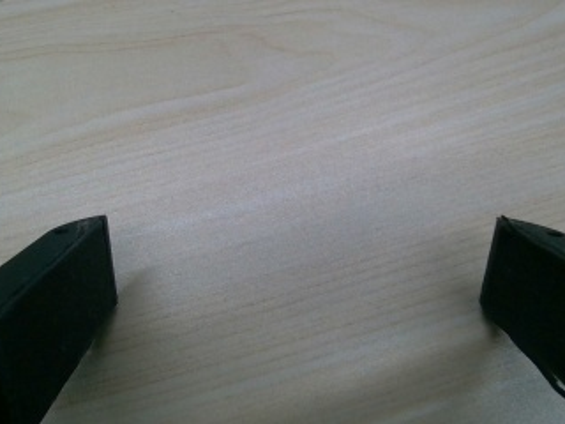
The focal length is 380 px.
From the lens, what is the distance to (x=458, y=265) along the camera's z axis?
10.3 cm

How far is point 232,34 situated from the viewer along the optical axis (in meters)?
0.14

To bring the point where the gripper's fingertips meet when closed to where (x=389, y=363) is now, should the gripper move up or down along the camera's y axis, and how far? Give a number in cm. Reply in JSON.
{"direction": "down", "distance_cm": 2.8}

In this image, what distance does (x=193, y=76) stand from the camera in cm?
13.1

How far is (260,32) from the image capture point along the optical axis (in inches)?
5.57

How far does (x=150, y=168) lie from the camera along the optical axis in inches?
4.52

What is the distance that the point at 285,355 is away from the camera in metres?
0.09

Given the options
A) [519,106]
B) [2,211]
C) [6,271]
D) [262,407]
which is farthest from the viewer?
[519,106]

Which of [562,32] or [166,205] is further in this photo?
[562,32]

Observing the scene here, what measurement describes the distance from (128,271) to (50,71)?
0.274 feet

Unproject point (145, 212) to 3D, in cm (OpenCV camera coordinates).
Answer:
(-3.9, 0.0, 10.8)

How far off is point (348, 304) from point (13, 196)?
0.10 metres

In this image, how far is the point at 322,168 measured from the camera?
11.6cm

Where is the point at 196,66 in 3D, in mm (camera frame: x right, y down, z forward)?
(-30, -51, 133)

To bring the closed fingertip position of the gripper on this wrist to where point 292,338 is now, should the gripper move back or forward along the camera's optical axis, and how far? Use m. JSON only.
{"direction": "back", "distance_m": 0.020}

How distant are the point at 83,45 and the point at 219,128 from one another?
0.216ft

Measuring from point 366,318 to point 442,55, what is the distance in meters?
0.10

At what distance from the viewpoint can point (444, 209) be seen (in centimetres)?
11.1

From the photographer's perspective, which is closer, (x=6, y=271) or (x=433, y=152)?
(x=6, y=271)

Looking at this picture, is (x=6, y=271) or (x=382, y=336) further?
(x=382, y=336)

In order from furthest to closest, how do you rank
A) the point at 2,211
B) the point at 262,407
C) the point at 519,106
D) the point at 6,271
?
the point at 519,106 → the point at 2,211 → the point at 262,407 → the point at 6,271

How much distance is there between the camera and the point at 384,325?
0.314 feet

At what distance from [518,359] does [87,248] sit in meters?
0.10

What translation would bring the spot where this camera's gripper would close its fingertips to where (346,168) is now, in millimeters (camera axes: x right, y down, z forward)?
(15, -21, 2)

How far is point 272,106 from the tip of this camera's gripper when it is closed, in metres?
0.04

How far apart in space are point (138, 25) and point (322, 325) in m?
0.13

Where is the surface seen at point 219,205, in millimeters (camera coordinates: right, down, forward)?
(-18, -2, 110)
